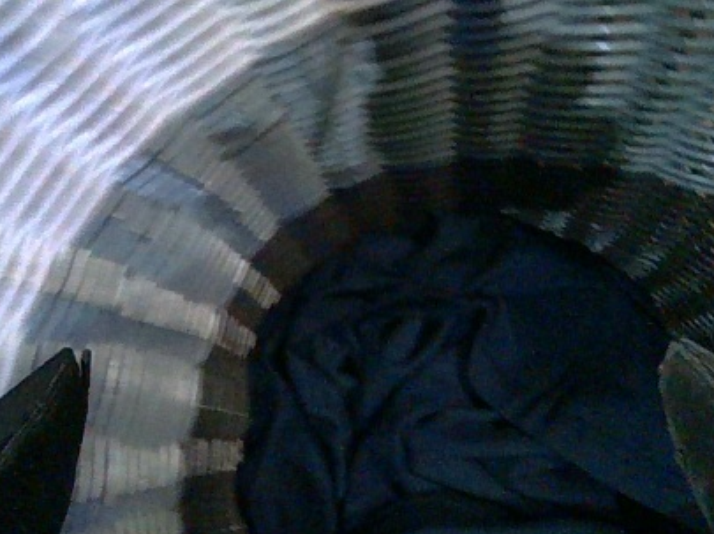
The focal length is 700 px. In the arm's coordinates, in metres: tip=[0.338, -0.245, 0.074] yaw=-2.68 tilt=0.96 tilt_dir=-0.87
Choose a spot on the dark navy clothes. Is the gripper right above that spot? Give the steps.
Dark navy clothes: at (473, 427)
Where the gripper would land: (489, 460)
Offset right in the image ≈ -0.006 m
Offset up in the image ≈ 0.017 m
Image right, in the arm's axes = (cos(yaw), sin(yaw)) = (cos(-2.68), sin(-2.68)) = (-0.895, -0.445)
Image up, in the arm's axes = (-sin(yaw), cos(yaw)) = (0.445, -0.895)
Move = offset right × image right + offset up × image up = -0.006 × (-0.895, -0.445) + 0.017 × (0.445, -0.895) = (0.013, -0.013) m
New position = tip + move = (0.338, -0.245) + (0.013, -0.013) = (0.351, -0.258) m
Length of the move = √(0.013² + (-0.013)²) = 0.018 m
Lined up (within 0.02 m)? 0.018 < 0.02, so yes
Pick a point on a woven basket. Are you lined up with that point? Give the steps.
Woven basket: at (52, 126)
Where the gripper would land: (489, 460)
Offset right in the image ≈ -0.105 m
Offset up in the image ≈ 0.085 m
Image right, in the arm's axes = (cos(yaw), sin(yaw)) = (cos(-2.68), sin(-2.68)) = (-0.895, -0.445)
Image up, in the arm's axes = (-sin(yaw), cos(yaw)) = (0.445, -0.895)
Move = offset right × image right + offset up × image up = -0.105 × (-0.895, -0.445) + 0.085 × (0.445, -0.895) = (0.132, -0.029) m
New position = tip + move = (0.338, -0.245) + (0.132, -0.029) = (0.470, -0.274) m
Length of the move = √(0.132² + (-0.029)²) = 0.135 m
Lined up (within 0.02 m)? 0.135 ≥ 0.02, so no
